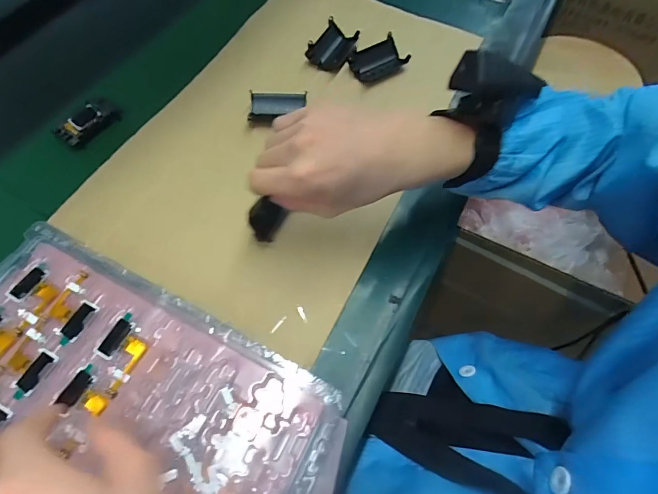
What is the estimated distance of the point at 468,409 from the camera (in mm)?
451

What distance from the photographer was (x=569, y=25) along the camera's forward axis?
121.2 cm

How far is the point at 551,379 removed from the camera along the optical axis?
0.445 meters

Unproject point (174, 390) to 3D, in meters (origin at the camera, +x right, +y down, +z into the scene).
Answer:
(-0.118, 0.109, 0.287)

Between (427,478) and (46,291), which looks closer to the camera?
(46,291)

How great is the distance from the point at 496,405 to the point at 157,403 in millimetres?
359

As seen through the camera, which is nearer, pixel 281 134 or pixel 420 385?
pixel 281 134

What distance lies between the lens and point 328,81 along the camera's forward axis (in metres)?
0.520

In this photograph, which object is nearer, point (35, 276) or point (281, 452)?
point (281, 452)

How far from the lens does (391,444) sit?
1.529 ft

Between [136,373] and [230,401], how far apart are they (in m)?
0.077

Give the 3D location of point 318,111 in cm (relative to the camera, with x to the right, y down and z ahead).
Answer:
(-0.8, -10.5, 29.9)

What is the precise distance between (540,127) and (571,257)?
443 mm

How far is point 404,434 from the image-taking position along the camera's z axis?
467 millimetres

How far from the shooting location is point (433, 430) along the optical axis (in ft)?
1.488

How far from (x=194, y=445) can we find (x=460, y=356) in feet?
1.237

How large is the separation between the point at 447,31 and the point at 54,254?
0.598m

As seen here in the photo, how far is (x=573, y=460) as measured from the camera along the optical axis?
0.301m

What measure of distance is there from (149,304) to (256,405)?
12.1cm

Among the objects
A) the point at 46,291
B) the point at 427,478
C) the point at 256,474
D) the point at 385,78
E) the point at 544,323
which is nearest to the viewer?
the point at 256,474

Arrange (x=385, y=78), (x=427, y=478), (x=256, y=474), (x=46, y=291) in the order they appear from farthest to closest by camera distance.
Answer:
(x=385, y=78), (x=427, y=478), (x=46, y=291), (x=256, y=474)

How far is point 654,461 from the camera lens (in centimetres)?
25.6

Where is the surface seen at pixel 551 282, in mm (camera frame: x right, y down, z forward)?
(323, 52, 579)
